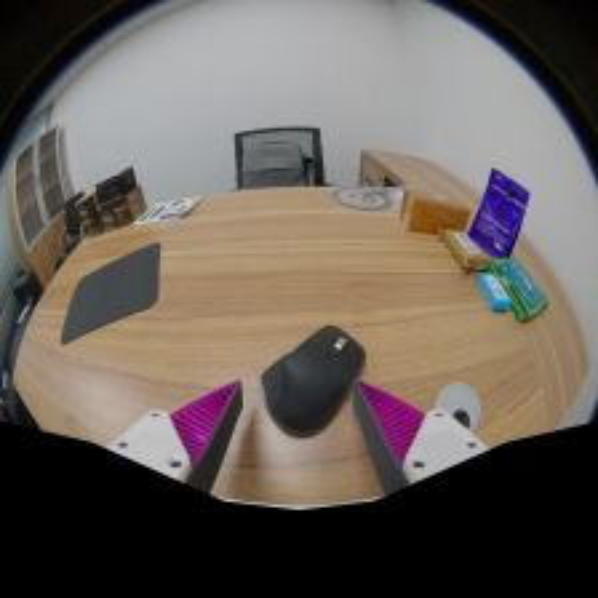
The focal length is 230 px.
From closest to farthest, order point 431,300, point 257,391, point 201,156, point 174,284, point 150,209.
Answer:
1. point 257,391
2. point 431,300
3. point 174,284
4. point 150,209
5. point 201,156

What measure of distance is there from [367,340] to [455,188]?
906mm

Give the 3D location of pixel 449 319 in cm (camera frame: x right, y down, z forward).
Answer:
(21.3, 3.0, 28.0)

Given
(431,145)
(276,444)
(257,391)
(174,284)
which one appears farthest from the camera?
(431,145)

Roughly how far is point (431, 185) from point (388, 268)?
0.633 metres

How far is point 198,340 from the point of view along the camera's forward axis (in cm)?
26.7

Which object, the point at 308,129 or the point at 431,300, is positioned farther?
the point at 308,129

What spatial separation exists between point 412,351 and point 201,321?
26.7 centimetres

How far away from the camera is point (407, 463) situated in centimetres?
6.4

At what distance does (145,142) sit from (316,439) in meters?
2.167

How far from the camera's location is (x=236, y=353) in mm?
255

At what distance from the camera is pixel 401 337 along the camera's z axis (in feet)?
0.865

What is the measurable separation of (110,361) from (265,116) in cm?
171.1

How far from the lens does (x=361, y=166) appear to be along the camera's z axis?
47.69 inches

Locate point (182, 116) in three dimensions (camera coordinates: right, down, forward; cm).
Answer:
(-87.5, -136.6, 115.6)

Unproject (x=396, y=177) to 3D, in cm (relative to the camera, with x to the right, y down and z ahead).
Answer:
(37.9, -47.1, 76.9)

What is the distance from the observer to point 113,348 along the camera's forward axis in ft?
0.820

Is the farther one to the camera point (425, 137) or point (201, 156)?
point (201, 156)

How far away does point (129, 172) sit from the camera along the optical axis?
46.1cm

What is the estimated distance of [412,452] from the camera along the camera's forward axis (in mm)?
69

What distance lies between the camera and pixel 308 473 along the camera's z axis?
16.3cm

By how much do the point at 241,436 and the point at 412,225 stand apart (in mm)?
471

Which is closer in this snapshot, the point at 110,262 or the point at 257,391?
the point at 257,391
